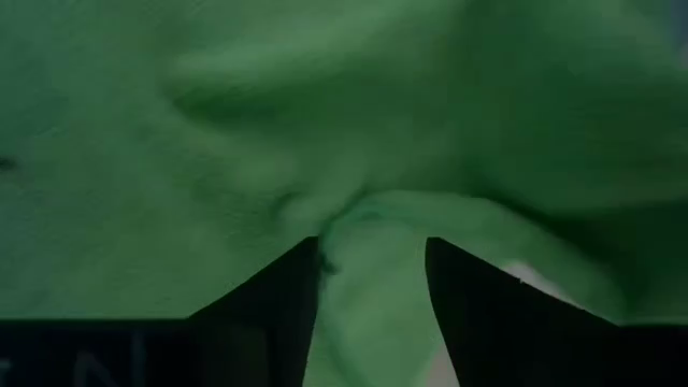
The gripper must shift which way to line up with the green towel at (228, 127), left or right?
left
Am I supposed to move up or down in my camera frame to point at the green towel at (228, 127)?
up
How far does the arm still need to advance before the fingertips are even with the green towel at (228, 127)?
1.4 centimetres
